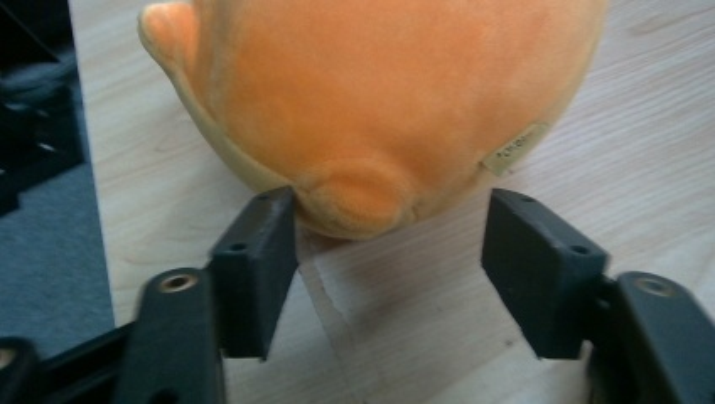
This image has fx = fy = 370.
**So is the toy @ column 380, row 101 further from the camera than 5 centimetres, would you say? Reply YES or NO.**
YES.

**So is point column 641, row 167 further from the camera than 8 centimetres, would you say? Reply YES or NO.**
YES.

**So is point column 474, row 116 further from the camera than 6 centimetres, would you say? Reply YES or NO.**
YES.

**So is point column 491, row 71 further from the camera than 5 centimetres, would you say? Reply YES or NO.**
YES.

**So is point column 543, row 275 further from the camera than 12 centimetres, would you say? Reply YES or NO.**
NO.

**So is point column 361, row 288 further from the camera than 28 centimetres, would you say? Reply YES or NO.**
NO.

